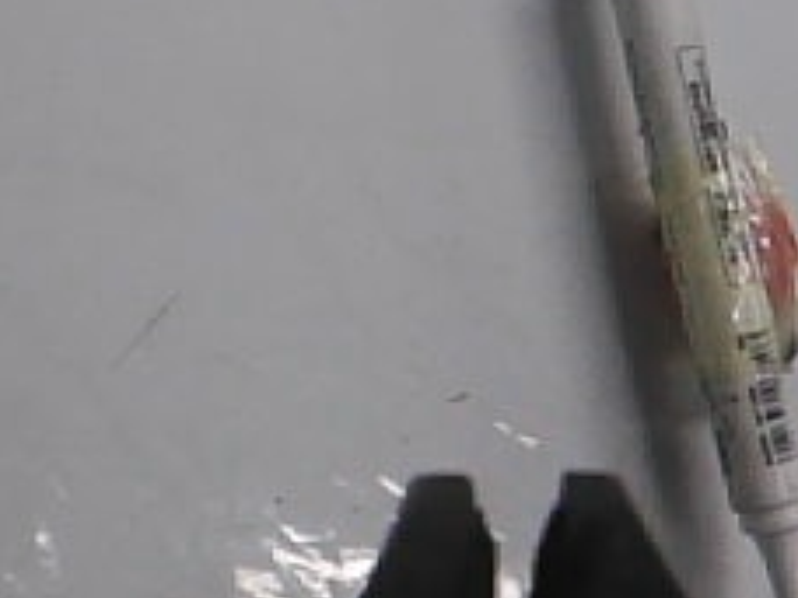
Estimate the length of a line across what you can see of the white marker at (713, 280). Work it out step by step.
Actual size ≈ 1.7 cm
Endpoints: (678, 290), (769, 266)
Apparent size = √((769 − 678)² + (290 − 266)²) = 94 px
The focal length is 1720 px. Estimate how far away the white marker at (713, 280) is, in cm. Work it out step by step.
Depth = focal length × actual size ÷ apparent size = 1720 × 1.7 ÷ 94 = 31.1 cm
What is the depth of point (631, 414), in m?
0.32
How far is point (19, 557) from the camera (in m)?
0.28
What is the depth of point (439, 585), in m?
0.10
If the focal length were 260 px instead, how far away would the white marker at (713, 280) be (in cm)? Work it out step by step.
Depth = focal length × actual size ÷ apparent size = 260 × 1.7 ÷ 94 = 4.7 cm
